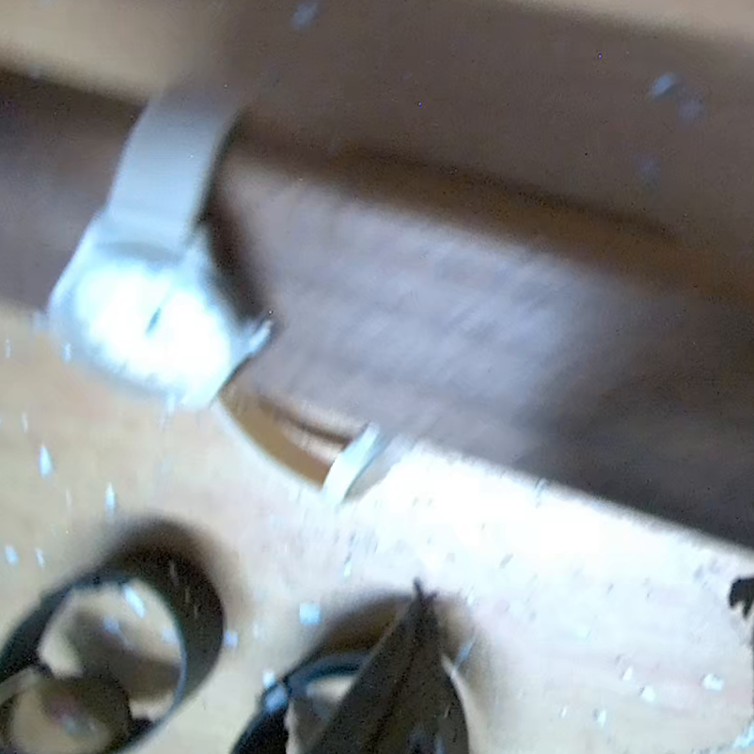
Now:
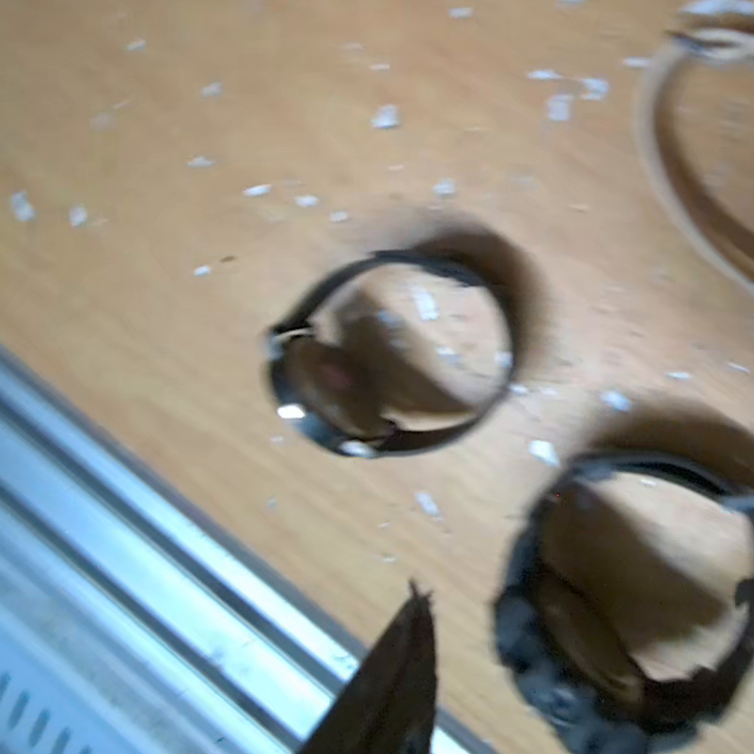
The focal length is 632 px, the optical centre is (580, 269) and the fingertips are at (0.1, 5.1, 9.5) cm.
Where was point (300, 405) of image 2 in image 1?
out of view
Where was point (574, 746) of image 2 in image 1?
out of view
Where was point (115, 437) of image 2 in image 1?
out of view
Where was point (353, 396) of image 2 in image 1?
[96, 711]
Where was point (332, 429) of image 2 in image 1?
out of view
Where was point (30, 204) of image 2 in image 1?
out of view
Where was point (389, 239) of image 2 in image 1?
[83, 560]
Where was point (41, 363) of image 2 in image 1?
out of view
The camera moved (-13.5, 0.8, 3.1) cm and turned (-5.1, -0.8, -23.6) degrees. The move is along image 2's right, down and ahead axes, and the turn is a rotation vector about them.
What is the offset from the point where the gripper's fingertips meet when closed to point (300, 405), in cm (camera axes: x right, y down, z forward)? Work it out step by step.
Match in image 1: out of view, so can't triangulate
Depth by eye ≈ 17.3 cm
Right of the camera ≈ -7.7 cm
Down from the camera ≈ 3.5 cm
Offset = (right, down, depth) − fingertips = (-7.7, 3.5, 17.3) − (0.1, 5.1, 9.5) = (-7.8, -1.6, 7.8) cm
Between the fingers? no
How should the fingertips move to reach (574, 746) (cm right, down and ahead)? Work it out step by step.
Match in image 1: out of view, so can't triangulate
Depth by eye ≈ 15.6 cm
Right of the camera ≈ -0.2 cm
Down from the camera ≈ 11.0 cm
Offset = (right, down, depth) − fingertips = (-0.2, 11.0, 15.6) − (0.1, 5.1, 9.5) = (-0.3, 5.9, 6.1) cm
Between the fingers? no
